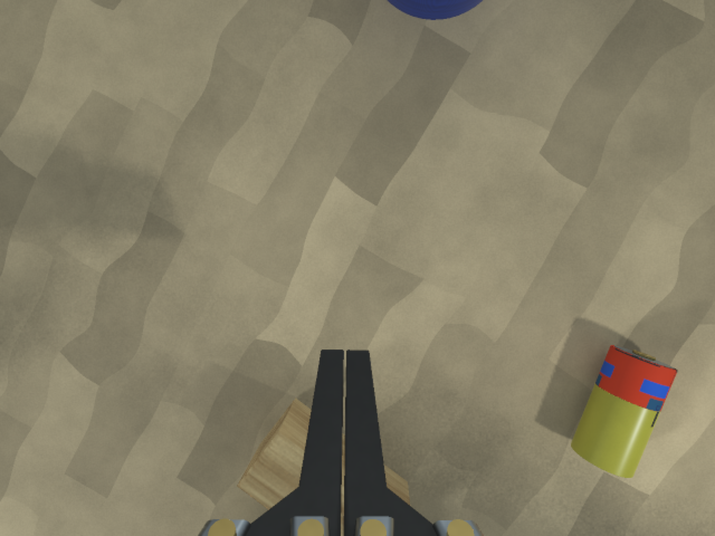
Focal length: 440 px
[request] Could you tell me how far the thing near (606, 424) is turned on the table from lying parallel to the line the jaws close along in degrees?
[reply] 72 degrees
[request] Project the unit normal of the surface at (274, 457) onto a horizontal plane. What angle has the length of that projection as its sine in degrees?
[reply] 0 degrees
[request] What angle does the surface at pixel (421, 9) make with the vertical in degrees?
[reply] 5 degrees
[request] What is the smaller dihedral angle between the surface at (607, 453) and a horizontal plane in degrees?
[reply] 27 degrees
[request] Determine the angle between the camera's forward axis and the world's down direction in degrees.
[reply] 6 degrees
